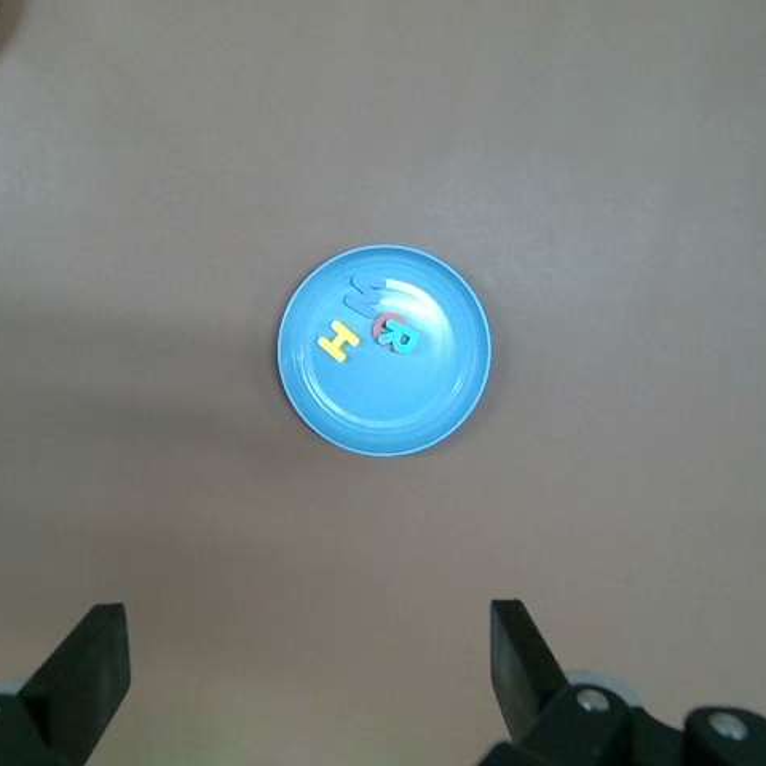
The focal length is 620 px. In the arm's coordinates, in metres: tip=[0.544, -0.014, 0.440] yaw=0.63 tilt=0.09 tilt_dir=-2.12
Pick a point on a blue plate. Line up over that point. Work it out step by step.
Blue plate: pixel (385, 355)
Spot straight below the gripper: (374, 378)
Error right in the picture ~ 0.010 m
Error up in the picture ~ 0.022 m
Picture right, in the arm's axes = (cos(yaw), sin(yaw)) = (cos(0.63), sin(0.63)) = (0.808, 0.589)
Picture up, in the arm's axes = (-sin(yaw), cos(yaw)) = (-0.589, 0.808)
Move = error right * picture right + error up * picture up = 0.010 * (0.808, 0.589) + 0.022 * (-0.589, 0.808) = (-0.005, 0.024) m
New position = tip + move = (0.544, -0.014) + (-0.005, 0.024) = (0.539, 0.010) m
Length of the move = sqrt((-0.005)**2 + 0.024**2) = 0.025 m
Lined up to begin with (within 0.02 m)? 0.025 >= 0.02, so no
